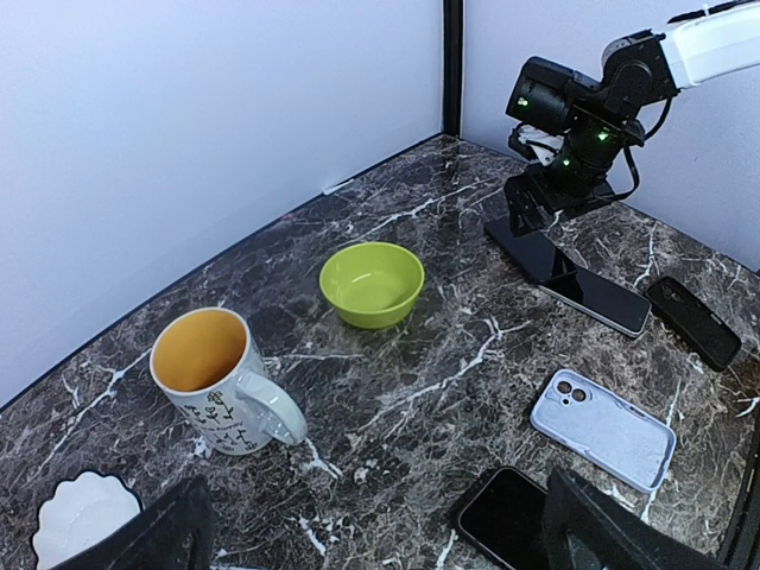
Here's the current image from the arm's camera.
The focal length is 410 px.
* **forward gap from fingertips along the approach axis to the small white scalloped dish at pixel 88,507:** 5 inches
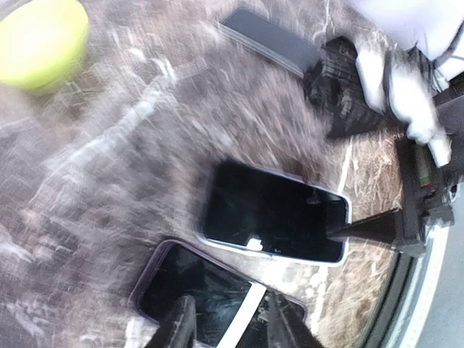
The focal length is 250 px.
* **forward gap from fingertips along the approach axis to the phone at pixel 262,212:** 5 inches
